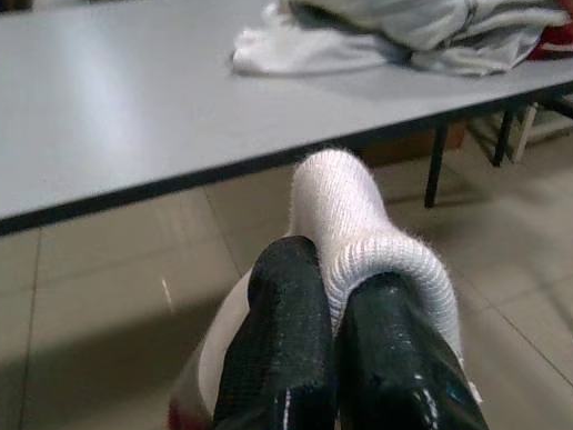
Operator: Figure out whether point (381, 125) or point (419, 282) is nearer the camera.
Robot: Point (419, 282).
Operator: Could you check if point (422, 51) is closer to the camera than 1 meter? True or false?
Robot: True.
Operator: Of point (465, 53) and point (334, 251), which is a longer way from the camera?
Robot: Point (465, 53).
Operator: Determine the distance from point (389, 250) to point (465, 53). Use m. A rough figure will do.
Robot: ~0.45 meters.
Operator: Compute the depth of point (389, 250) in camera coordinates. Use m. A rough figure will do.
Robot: ~0.07 meters.
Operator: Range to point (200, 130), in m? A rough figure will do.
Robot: ~0.40 meters.
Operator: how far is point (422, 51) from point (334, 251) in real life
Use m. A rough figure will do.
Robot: ~0.44 meters.
